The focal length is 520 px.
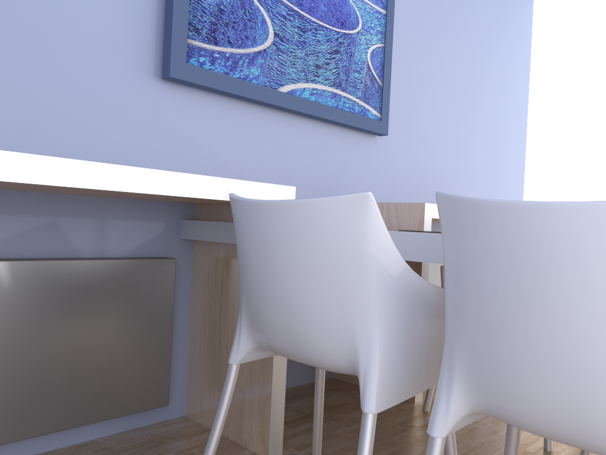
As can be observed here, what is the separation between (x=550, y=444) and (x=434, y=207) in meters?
0.98

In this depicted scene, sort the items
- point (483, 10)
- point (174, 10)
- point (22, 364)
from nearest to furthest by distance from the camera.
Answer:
point (22, 364)
point (174, 10)
point (483, 10)

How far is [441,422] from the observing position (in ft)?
2.99

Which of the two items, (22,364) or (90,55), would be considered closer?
(22,364)

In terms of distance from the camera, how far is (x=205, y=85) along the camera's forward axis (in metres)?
1.85

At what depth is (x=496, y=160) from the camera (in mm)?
3713

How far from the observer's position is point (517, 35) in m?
3.88

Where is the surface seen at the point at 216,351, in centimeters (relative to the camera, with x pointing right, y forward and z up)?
(-30, 181, -42)

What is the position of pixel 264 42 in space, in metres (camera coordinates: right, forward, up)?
(-0.15, 2.04, 0.72)

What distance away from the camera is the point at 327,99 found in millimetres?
2317

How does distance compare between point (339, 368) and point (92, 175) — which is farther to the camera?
point (92, 175)

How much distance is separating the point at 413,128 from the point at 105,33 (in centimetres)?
178

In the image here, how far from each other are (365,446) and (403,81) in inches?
88.4

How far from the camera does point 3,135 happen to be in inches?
57.7

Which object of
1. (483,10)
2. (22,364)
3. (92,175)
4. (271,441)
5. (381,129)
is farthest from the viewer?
(483,10)

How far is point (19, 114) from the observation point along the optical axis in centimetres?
149

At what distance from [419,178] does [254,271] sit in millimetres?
2013

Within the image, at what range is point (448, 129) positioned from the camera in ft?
10.5

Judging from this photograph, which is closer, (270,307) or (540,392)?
(540,392)

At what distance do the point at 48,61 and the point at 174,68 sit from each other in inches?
15.3

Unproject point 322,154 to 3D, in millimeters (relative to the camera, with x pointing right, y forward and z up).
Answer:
(88, 2409, 336)

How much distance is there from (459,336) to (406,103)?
2.19 metres

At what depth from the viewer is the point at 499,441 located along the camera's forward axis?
184 centimetres
